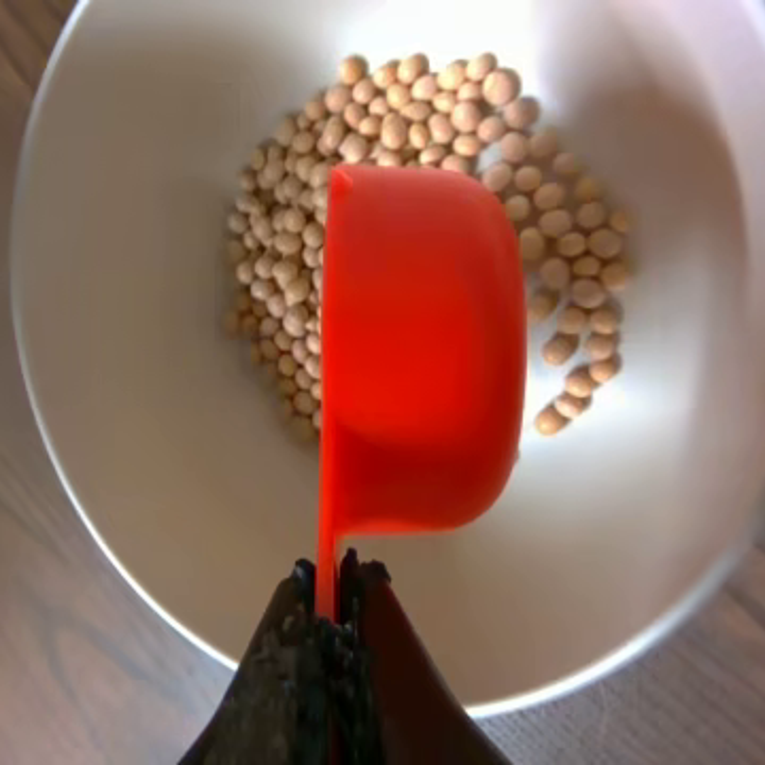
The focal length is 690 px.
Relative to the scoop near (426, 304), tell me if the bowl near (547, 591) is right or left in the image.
right
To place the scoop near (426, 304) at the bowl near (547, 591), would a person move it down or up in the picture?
down
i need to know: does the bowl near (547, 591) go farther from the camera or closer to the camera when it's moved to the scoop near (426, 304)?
closer
